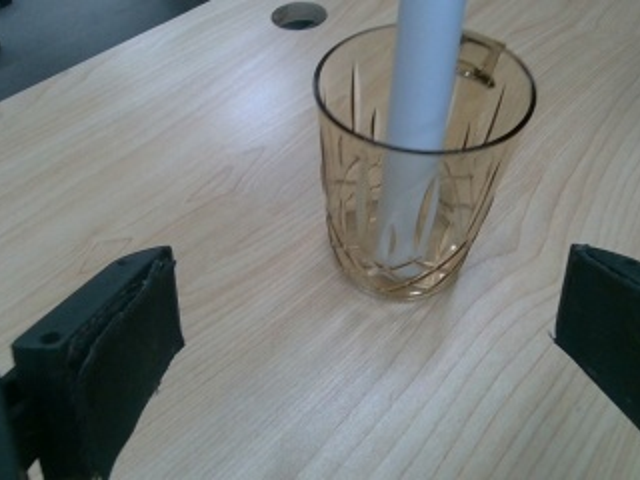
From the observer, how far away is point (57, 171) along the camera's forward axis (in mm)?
277

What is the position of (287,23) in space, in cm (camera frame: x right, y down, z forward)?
(-3.0, -19.6, 39.0)

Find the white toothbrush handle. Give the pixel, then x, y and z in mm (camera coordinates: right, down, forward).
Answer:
[417,121], at (38, -46, 169)

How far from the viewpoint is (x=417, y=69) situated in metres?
0.161

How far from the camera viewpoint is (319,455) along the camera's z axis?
175mm

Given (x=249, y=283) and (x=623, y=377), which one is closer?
(x=623, y=377)

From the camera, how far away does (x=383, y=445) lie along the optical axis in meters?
0.176

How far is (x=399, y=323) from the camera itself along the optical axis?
20.8 cm

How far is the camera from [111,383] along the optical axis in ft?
0.223

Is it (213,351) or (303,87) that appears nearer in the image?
(213,351)

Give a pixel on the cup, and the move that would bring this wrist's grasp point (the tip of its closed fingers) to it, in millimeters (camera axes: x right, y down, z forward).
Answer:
[421,159], offset (21, -32, 17)

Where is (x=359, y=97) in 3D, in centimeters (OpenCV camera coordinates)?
(1.7, -6.4, 19.3)

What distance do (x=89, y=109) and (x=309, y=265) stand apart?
21.2cm

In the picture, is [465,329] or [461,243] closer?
[461,243]

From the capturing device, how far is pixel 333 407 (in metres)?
0.186

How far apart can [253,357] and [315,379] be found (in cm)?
3.1

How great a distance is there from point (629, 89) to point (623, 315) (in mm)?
304

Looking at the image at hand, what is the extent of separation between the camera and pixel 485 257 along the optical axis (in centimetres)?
22.7

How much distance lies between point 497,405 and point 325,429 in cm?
7.4
